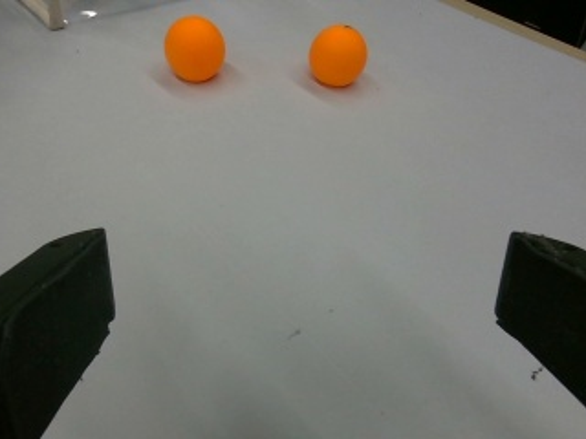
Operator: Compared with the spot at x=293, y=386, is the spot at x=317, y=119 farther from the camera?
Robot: yes
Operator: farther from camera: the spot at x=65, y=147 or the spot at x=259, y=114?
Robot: the spot at x=259, y=114
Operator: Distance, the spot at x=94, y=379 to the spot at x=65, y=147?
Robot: 13.1 cm
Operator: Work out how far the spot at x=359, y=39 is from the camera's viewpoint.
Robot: 26.5 cm
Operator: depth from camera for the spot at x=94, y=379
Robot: 13.7 cm
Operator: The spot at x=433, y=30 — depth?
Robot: 37.2 cm
